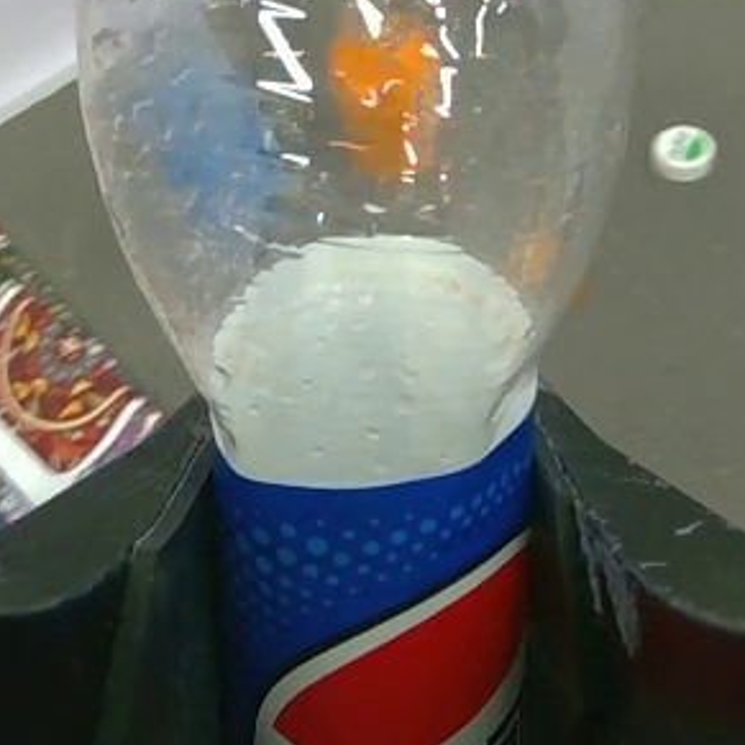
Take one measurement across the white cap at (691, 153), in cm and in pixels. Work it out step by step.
Real size: about 3.5 cm
Edge pixels: (651, 153), (715, 153)
Apparent size = 715 - 651 = 64 px
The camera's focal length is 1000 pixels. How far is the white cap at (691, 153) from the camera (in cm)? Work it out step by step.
Depth = focal length * real size / apparent size = 1000 * 3.5 / 64 = 54.7 cm
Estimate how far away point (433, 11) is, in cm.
9.5
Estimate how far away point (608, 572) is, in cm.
7.5
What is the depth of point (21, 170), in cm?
65.4
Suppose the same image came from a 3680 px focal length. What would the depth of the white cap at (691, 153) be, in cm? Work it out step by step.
Depth = focal length * real size / apparent size = 3680 * 3.5 / 64 = 201.2 cm
